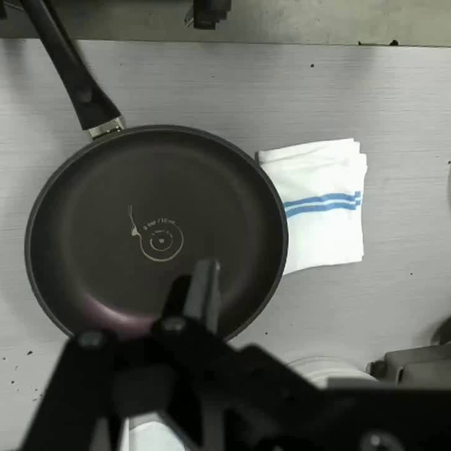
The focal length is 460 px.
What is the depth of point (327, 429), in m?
0.07
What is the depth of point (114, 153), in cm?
54.0
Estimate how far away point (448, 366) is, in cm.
68.5
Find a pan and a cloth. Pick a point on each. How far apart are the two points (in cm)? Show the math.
Pan: pixel (161, 201), depth ~ 57.7 cm
Cloth: pixel (314, 170), depth ~ 58.8 cm
Gap in the image plane ~ 19.8 cm
Depth gap = 58.8 - 57.7 = 1.1 cm
Total distance = sqrt(gap in the image plane**2 + depth gap**2) = sqrt(19.8**2 + 1.1**2) = 19.8 cm
